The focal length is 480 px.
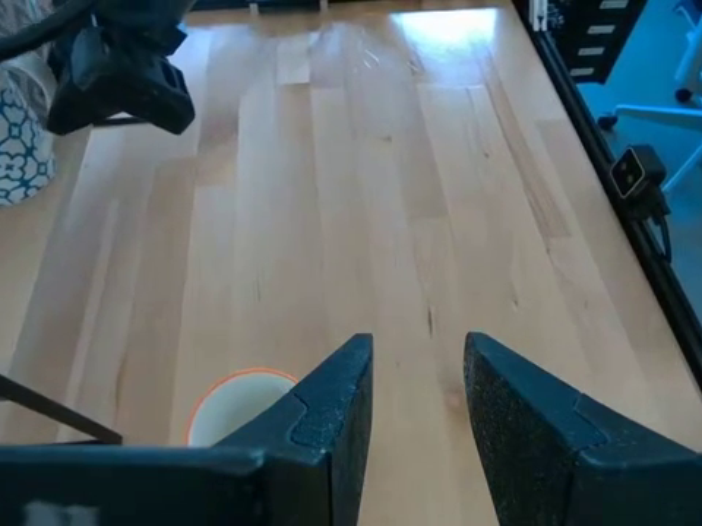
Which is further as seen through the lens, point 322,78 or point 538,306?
point 322,78

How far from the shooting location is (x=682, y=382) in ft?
1.373

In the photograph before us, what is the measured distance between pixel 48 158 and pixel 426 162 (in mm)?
380

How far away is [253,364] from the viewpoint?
17.28 inches

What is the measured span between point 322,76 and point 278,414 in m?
0.655

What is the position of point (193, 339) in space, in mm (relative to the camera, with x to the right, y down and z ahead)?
(-148, 73, 453)

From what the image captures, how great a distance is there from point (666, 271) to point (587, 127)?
0.216 m

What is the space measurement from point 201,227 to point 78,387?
0.640 feet

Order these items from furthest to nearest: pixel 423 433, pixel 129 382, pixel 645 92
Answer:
pixel 645 92
pixel 129 382
pixel 423 433

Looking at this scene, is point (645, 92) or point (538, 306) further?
point (645, 92)

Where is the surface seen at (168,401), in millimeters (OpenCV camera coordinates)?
(-160, 122, 422)

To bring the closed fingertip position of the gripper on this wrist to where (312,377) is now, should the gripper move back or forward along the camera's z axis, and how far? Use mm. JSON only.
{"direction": "back", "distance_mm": 28}

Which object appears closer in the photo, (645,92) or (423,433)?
(423,433)

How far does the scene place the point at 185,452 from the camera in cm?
3.6

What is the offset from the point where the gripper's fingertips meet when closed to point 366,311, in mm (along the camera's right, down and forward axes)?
(0, 28, 356)

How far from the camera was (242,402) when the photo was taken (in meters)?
0.327

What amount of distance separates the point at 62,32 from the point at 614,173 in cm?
53.2

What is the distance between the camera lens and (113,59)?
233mm

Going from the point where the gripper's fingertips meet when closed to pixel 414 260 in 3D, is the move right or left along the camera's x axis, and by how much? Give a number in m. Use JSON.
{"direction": "right", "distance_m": 0.052}

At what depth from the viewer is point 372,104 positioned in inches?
24.62

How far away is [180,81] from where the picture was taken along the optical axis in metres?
0.262

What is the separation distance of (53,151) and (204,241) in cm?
16.7

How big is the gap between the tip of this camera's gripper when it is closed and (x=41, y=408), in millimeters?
298

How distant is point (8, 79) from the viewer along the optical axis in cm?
30.1

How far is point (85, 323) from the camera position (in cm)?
46.4

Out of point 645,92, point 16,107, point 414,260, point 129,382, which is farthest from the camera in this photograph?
point 645,92

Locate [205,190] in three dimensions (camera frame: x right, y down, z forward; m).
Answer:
(-0.166, -0.083, 0.551)
